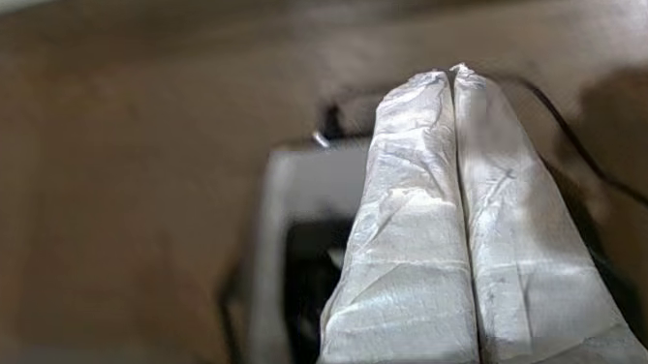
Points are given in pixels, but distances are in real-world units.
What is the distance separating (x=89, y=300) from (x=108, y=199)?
10.32 inches

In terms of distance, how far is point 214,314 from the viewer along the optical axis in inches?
52.30

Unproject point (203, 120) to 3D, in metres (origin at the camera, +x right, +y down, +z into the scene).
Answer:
(-0.224, -0.117, 1.209)

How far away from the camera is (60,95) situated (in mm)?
1362

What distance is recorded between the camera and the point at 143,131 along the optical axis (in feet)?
4.216

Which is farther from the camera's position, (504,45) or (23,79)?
(23,79)

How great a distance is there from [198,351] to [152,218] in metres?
0.299

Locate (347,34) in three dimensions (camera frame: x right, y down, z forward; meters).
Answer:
(0.039, -0.245, 1.025)

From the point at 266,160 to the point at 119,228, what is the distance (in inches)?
16.42

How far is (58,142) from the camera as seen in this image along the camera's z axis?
1403 millimetres

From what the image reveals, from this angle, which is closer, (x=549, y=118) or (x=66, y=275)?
(x=549, y=118)

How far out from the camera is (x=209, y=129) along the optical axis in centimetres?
120.8

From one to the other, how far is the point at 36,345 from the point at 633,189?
1.415 meters

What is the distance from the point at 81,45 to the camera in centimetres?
130.3

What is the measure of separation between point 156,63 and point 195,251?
38.0 cm

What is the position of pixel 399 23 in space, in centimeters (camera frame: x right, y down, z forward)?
(12.1, -25.3, 97.8)

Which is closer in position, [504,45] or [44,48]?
[504,45]

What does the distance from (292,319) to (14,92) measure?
2.984 ft

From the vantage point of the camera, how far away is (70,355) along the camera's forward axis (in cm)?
153.6

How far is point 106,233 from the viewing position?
1.410 metres

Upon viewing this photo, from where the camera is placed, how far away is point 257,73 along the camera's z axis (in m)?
1.126
